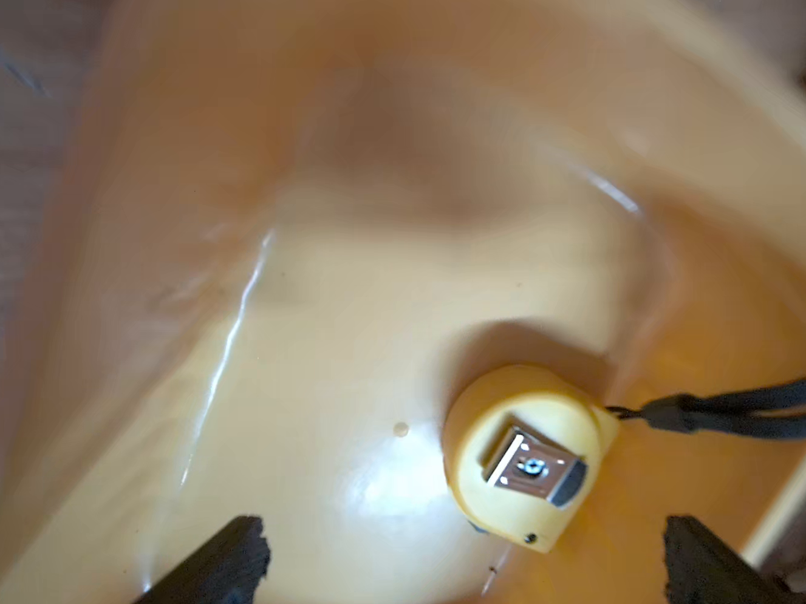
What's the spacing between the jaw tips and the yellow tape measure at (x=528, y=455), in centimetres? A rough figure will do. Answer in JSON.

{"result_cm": 5}

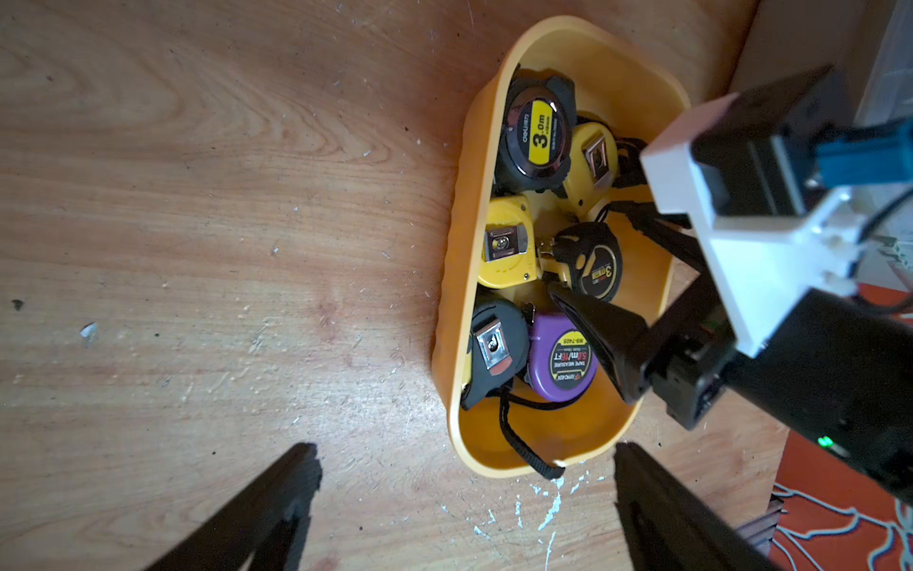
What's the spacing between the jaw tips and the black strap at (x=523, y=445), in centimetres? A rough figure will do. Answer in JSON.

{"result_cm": 13}

